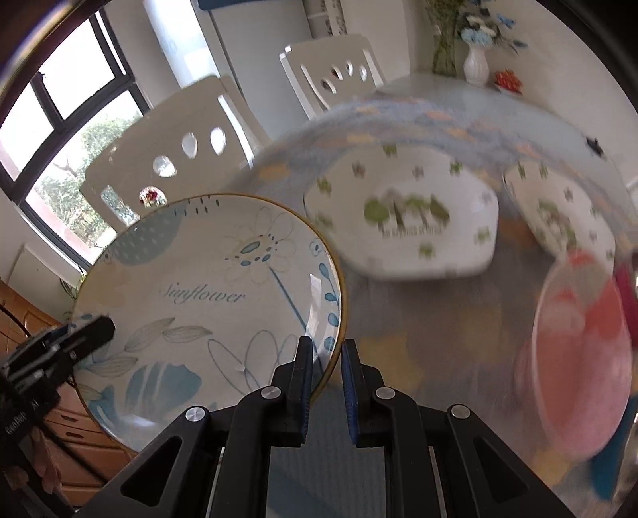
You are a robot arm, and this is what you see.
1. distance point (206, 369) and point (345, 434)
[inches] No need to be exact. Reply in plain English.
Going straight from point (206, 369) to point (345, 434) covers 4 inches.
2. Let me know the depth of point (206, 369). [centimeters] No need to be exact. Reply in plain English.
The depth of point (206, 369) is 15 centimeters.
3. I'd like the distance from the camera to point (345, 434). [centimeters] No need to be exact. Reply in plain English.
From the lens, point (345, 434) is about 15 centimeters away.
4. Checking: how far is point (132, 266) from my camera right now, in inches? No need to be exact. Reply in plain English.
Seen from the camera, point (132, 266) lies at a depth of 7 inches.
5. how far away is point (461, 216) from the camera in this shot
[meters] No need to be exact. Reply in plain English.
Along the camera's viewing axis, point (461, 216) is 0.23 meters out.
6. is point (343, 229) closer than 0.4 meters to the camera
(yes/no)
Yes
